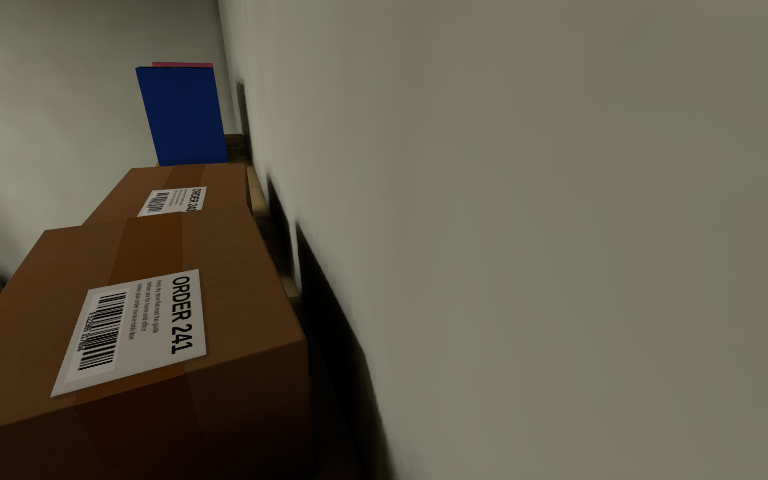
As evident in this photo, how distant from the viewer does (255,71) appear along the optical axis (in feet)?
1.96

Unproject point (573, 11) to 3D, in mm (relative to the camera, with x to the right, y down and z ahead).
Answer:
(33, -40, 66)

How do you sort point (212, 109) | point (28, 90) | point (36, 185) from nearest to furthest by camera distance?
point (212, 109) → point (28, 90) → point (36, 185)

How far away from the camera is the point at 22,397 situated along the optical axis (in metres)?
0.18

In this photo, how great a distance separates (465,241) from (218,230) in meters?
0.30

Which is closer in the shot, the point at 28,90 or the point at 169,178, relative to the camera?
the point at 169,178

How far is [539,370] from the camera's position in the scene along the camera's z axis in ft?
0.29

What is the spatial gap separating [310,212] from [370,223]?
160 mm

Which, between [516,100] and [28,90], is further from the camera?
[28,90]

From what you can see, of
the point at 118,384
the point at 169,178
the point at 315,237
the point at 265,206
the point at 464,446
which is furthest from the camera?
the point at 265,206

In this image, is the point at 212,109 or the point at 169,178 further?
the point at 212,109

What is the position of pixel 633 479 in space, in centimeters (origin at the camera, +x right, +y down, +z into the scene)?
(4.6, 4.4, 6.9)

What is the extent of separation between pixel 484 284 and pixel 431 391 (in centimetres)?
6.5

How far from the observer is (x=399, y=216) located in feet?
0.49

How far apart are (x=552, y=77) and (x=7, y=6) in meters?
2.20

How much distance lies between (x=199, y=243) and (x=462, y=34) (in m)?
0.30

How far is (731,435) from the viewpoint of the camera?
5.3 centimetres

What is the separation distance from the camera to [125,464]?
205 millimetres

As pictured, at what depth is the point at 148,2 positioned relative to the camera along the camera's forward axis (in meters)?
1.59

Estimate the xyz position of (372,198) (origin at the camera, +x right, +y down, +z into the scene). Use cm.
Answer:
(-0.5, -2.0, 17.7)

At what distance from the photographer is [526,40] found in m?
0.08

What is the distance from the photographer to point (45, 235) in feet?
1.09

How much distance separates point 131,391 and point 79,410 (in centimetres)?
2.2
